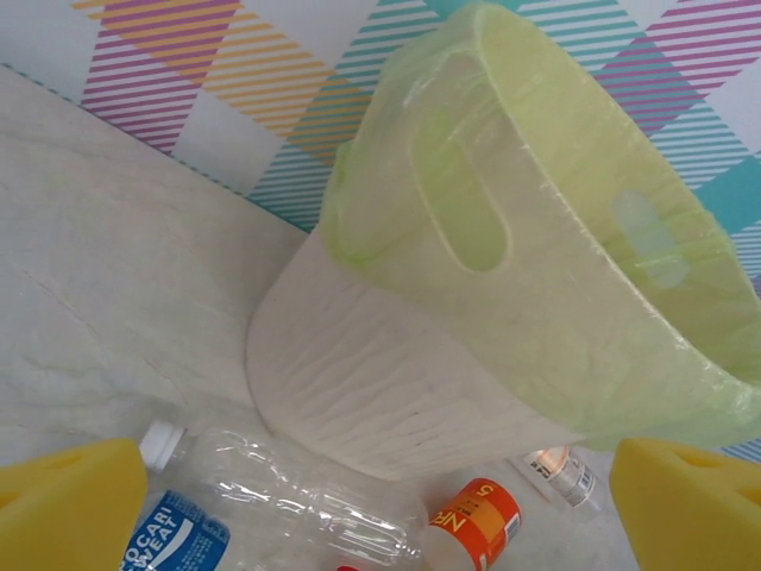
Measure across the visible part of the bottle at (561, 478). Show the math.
Real size ≈ 5.5 cm
Opposite edges: (544, 496), (579, 460)
Size in the image = sqrt((579 - 544)^2 + (496 - 460)^2) = 50 px
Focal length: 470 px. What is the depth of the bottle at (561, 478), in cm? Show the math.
Distance = focal length * real size / size in the image = 470 * 5.5 / 50 = 51.7 cm
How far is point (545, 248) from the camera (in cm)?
18.3
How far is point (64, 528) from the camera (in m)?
0.07
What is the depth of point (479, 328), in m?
0.22
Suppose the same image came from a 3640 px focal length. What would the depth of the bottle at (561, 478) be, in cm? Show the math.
Distance = focal length * real size / size in the image = 3640 * 5.5 / 50 = 400.4 cm
